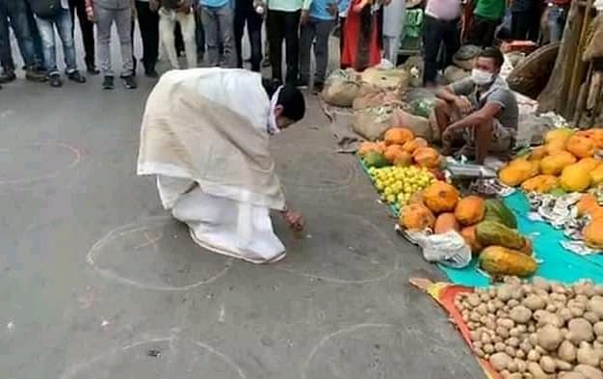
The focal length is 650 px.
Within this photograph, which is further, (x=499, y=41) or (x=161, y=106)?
(x=499, y=41)

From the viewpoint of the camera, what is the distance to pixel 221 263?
341cm

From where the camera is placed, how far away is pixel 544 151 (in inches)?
182

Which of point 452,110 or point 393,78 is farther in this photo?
point 393,78

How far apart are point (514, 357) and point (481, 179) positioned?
6.05 feet

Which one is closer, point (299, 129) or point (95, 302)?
point (95, 302)

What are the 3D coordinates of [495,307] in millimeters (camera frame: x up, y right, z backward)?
(-536, 884, -2939)

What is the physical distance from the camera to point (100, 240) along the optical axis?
11.8 feet

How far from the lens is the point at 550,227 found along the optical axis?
3959 mm

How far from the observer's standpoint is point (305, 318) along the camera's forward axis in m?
3.02

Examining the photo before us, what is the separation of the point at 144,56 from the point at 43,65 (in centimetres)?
100

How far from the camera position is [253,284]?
10.7ft

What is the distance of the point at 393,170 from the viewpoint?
445 cm

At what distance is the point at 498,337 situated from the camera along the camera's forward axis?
280 centimetres

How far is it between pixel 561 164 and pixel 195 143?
8.36 feet

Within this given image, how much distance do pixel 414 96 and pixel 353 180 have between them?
191 centimetres

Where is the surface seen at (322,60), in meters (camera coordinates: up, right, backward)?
(1.29, 0.21, -6.46)

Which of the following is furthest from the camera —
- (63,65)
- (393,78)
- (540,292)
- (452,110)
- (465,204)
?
(63,65)

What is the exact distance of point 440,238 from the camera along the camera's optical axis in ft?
11.5

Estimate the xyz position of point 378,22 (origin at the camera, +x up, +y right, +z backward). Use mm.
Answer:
(1699, 781, -6578)

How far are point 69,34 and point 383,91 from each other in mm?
3101

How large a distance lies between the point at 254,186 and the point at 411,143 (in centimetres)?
183

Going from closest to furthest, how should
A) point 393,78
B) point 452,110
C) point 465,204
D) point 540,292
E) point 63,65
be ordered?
point 540,292, point 465,204, point 452,110, point 393,78, point 63,65
